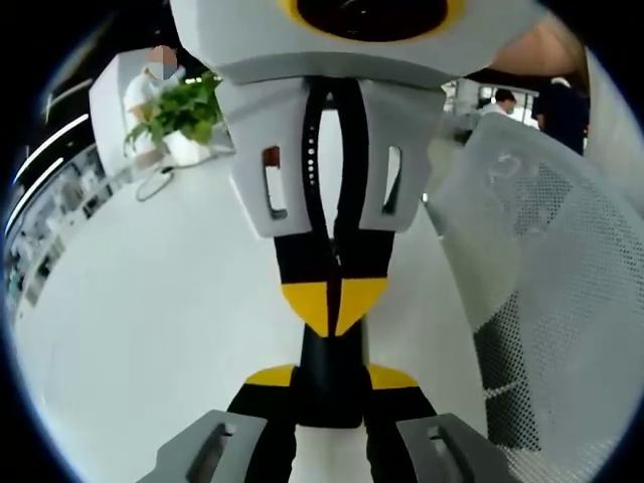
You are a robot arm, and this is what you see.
Input: Please report the distance between the lens and point 238,220. (in cm)
Output: around 25.3 cm
Input: What depth does the camera see point 325,341 at in cm?
Output: around 12.7 cm
Input: More than 40 cm between the camera and point 333,125? Yes or no?
Output: yes
Input: Find the distance between point 359,438 and the camera. (in cm)
Output: around 9.3 cm
Input: Q: distance between point 374,376 and point 359,438 in cm?
Output: around 5.4 cm
Input: Distance, point 424,269 to point 325,341 in cm?
Output: around 11.2 cm
